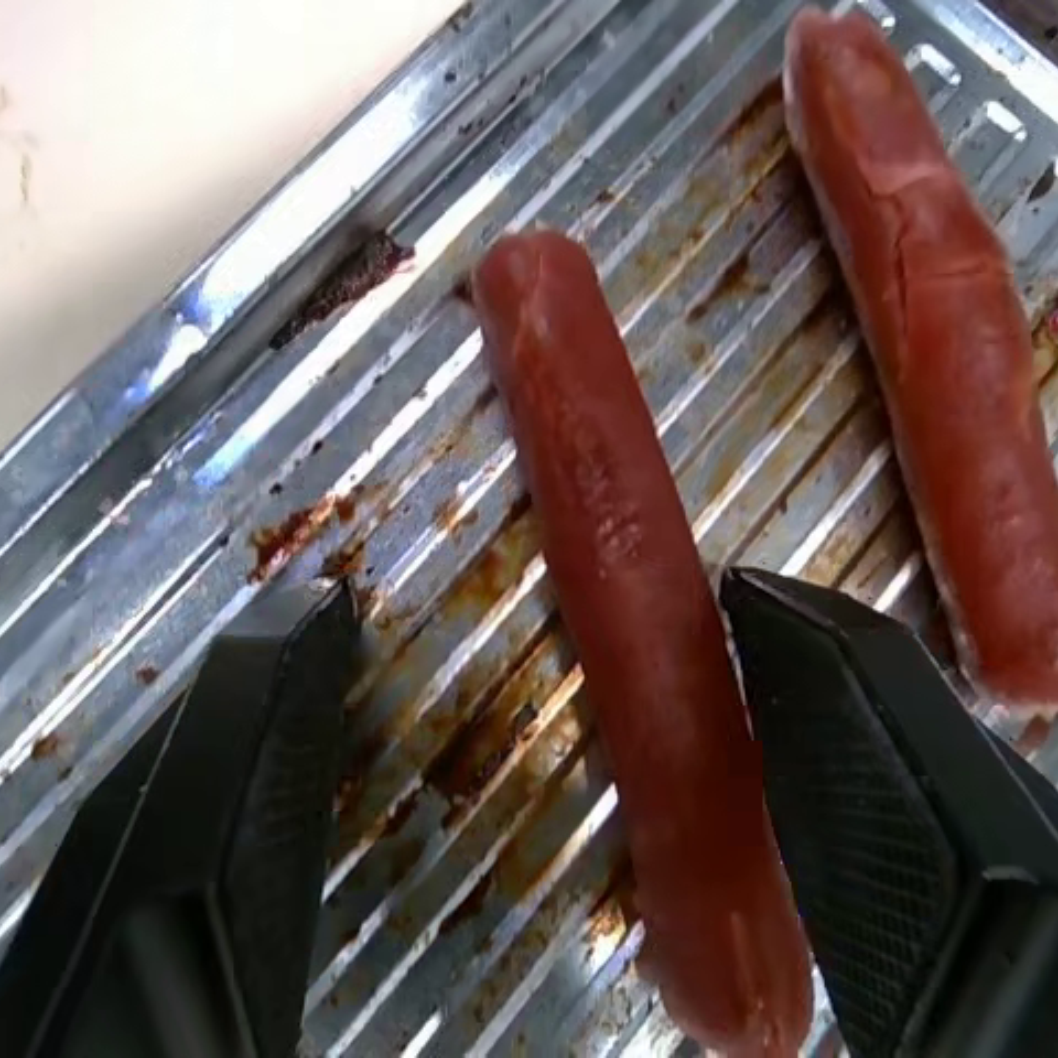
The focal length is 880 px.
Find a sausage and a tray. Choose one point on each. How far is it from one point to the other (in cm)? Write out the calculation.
Sausage: pixel (627, 642), depth ≈ 9.8 cm
Tray: pixel (76, 554), depth ≈ 10.4 cm
Offset across the image ≈ 6.6 cm
Depth offset = 10.4 − 9.8 = 0.6 cm
Distance = √(offset across the image² + depth offset²) = √(6.6² + 0.6²) = 6.6 cm
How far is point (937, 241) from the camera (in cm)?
10.7
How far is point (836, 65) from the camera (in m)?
0.11
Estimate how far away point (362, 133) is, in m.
0.11
